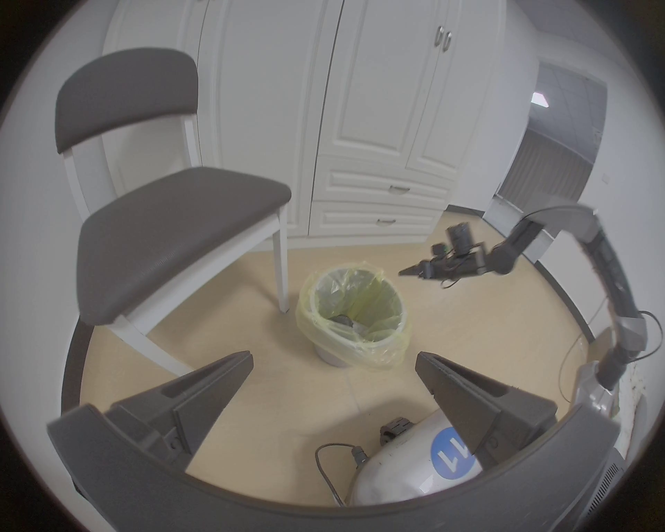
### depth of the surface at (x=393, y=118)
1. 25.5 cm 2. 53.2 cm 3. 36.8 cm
2. 53.2 cm

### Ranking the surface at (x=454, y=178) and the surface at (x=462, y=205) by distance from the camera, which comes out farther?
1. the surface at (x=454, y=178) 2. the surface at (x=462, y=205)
2. the surface at (x=462, y=205)

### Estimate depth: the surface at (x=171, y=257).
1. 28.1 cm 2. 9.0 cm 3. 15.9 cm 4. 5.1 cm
3. 15.9 cm

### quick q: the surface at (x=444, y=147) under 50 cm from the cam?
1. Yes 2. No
2. No

